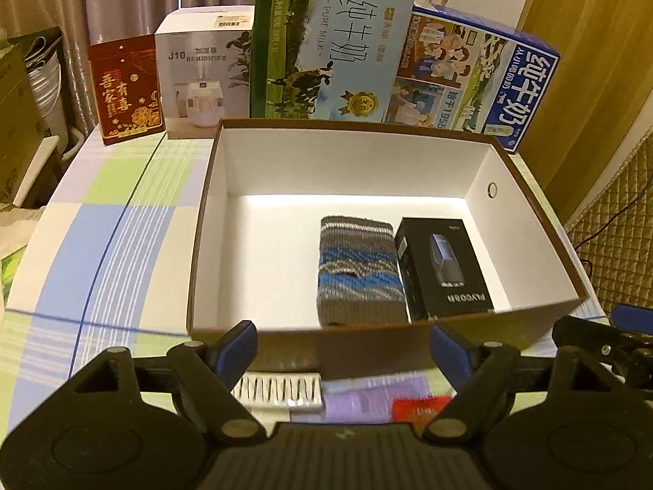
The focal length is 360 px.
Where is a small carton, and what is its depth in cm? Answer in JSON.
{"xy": [442, 267], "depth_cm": 35.9}
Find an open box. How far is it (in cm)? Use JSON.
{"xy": [535, 243], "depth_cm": 35.0}
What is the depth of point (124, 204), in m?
0.398
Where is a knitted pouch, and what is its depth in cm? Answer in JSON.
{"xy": [360, 272], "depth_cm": 36.7}
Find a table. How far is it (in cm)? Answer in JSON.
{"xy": [116, 243], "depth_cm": 36.0}
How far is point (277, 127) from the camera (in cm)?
36.8
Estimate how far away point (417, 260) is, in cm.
36.2
